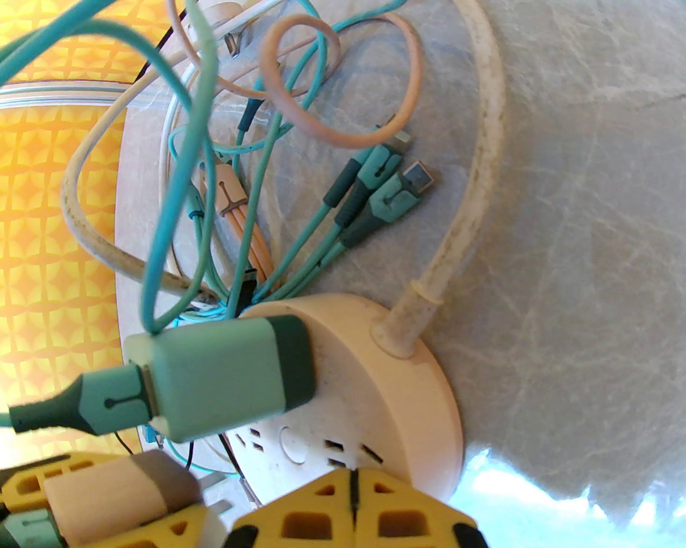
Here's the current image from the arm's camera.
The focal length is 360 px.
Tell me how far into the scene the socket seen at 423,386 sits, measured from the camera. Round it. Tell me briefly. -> About 4in.
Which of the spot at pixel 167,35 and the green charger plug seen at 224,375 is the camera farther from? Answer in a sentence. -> My answer is the spot at pixel 167,35.
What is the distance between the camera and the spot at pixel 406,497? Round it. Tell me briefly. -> 3in, roughly.
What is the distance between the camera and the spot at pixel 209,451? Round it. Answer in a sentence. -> The camera is 10in from the spot at pixel 209,451.
